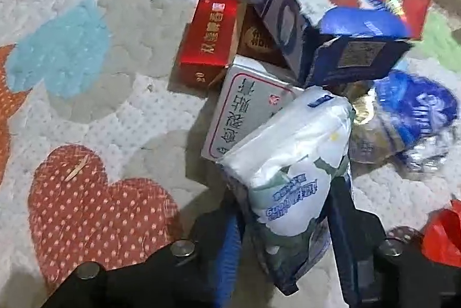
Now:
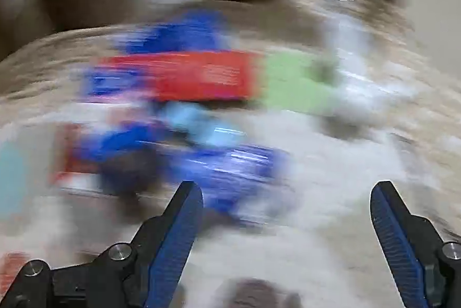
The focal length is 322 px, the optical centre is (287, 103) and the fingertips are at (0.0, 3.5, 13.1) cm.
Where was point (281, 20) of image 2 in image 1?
out of view
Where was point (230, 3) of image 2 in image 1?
out of view
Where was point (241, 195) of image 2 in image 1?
[427, 133]
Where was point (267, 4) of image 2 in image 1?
out of view
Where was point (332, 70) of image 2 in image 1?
out of view
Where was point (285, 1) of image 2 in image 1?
out of view
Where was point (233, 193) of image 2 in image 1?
[425, 128]
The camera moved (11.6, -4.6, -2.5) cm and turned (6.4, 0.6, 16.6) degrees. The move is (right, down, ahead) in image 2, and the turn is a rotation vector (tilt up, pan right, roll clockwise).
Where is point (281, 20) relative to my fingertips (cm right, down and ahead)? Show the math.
Same point in image 1: out of view, so can't triangulate
Depth ≈ 34.9 cm
Right of the camera ≈ -0.7 cm
Down from the camera ≈ -9.3 cm
Offset = (right, down, depth) - fingertips = (-0.7, -9.3, 34.9) - (0.0, 3.5, 13.1) = (-0.7, -12.8, 21.8) cm
If I closed now, would that point be between the fingertips? no
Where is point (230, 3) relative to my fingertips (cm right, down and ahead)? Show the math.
Same point in image 1: out of view, so can't triangulate
Depth ≈ 33.1 cm
Right of the camera ≈ -6.2 cm
Down from the camera ≈ -10.7 cm
Offset = (right, down, depth) - fingertips = (-6.2, -10.7, 33.1) - (0.0, 3.5, 13.1) = (-6.2, -14.2, 20.0) cm
If I closed now, would that point be between the fingertips? no
